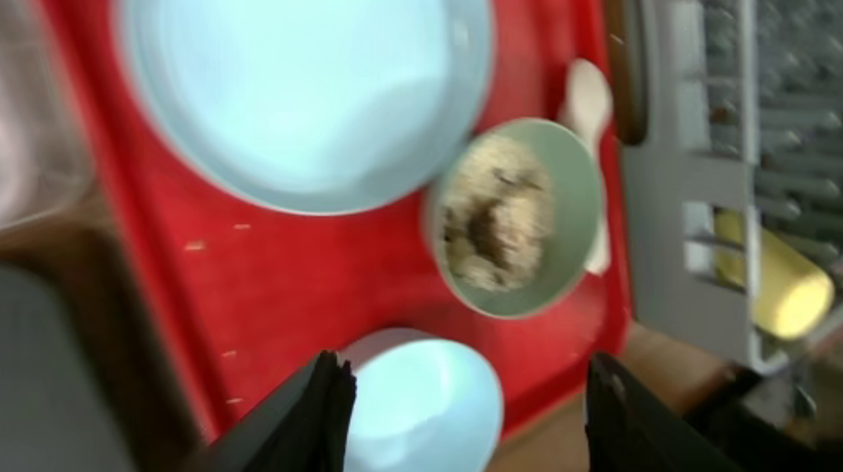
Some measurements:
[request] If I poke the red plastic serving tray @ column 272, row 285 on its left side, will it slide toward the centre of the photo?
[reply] yes
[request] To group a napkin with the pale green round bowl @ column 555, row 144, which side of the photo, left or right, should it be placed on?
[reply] right
